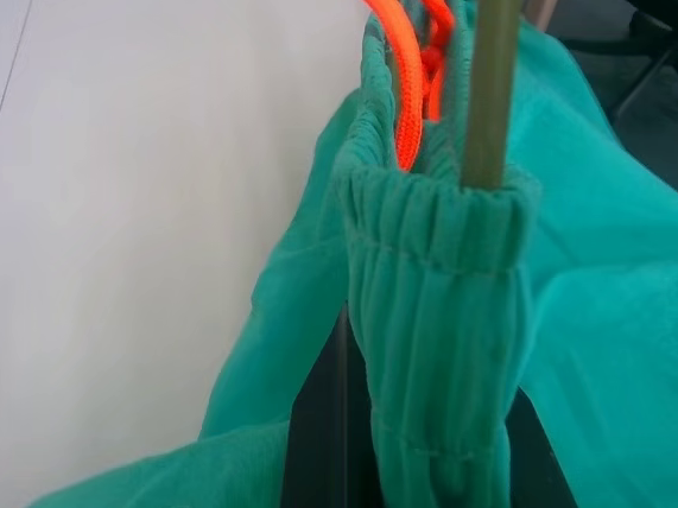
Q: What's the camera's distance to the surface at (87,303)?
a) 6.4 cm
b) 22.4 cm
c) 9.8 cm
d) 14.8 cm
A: b
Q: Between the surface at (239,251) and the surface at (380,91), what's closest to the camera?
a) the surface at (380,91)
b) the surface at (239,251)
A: a
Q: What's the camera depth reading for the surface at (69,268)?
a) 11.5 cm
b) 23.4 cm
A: b
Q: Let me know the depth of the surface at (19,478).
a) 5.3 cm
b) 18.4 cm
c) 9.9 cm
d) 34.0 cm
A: b
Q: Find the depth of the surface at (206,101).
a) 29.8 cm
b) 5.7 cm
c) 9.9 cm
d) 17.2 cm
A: a
